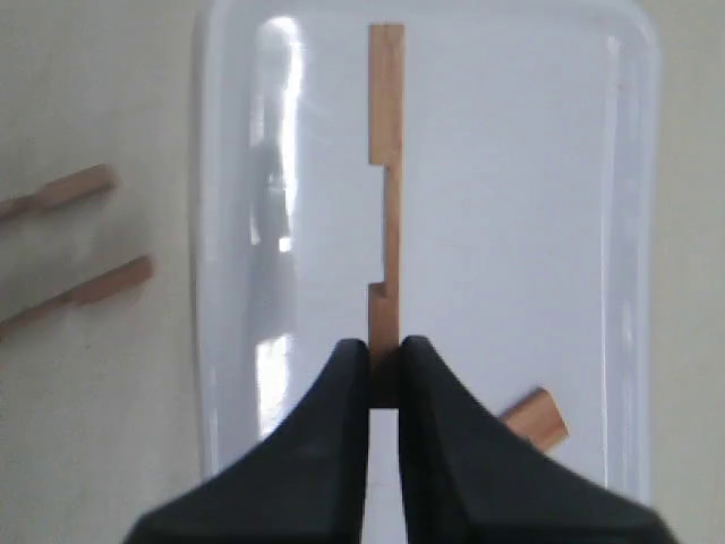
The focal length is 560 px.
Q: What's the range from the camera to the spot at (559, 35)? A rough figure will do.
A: 24 cm.
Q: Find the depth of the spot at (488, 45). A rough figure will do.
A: 23 cm.
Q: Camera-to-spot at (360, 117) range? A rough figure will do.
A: 21 cm.
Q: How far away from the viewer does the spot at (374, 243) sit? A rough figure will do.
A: 22 cm.
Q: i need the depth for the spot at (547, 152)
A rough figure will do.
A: 24 cm.
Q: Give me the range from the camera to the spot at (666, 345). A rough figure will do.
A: 27 cm.
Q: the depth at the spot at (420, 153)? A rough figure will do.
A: 22 cm.
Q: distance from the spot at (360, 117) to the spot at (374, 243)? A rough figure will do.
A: 5 cm.
